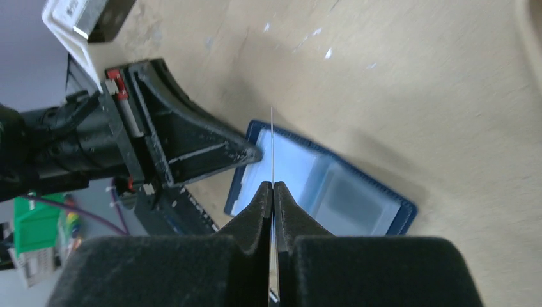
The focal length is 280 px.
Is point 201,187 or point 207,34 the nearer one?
point 207,34

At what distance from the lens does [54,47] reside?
533 mm

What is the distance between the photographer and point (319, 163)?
0.23 m

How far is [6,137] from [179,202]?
8.39 inches

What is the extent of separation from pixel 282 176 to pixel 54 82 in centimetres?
59.4

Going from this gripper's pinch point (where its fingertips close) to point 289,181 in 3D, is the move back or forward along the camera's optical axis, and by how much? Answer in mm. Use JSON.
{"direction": "forward", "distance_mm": 95}

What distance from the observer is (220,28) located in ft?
0.95

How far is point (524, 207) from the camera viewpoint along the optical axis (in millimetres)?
158

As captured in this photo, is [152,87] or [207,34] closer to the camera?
[152,87]

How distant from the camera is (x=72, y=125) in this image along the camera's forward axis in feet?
0.68

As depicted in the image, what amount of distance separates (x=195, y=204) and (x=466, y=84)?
309 mm

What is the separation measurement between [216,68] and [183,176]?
131 millimetres

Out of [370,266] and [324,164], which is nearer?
[370,266]

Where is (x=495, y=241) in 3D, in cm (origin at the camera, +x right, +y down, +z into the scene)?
(13.5, 5.1, 16.9)

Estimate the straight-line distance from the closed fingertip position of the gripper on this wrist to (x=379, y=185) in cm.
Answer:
9.7

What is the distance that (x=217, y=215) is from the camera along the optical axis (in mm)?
335

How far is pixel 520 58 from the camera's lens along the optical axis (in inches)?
5.95

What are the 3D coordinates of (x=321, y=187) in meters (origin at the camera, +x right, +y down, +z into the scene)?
(0.037, 0.023, 0.227)

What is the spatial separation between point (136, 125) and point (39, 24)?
48.2 cm

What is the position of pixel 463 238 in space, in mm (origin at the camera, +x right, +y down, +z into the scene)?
(122, 53, 179)

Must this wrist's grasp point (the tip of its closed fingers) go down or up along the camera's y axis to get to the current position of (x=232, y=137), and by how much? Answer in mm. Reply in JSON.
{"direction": "up", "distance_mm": 33}

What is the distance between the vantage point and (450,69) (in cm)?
17.2

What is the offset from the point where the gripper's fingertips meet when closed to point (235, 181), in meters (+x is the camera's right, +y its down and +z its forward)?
(-0.041, 0.009, 0.139)

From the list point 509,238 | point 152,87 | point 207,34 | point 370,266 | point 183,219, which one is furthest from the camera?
point 183,219

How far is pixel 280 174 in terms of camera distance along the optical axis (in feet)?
0.82

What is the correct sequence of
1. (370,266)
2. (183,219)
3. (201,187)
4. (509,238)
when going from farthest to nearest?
1. (183,219)
2. (201,187)
3. (509,238)
4. (370,266)

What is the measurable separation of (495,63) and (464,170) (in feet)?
0.21
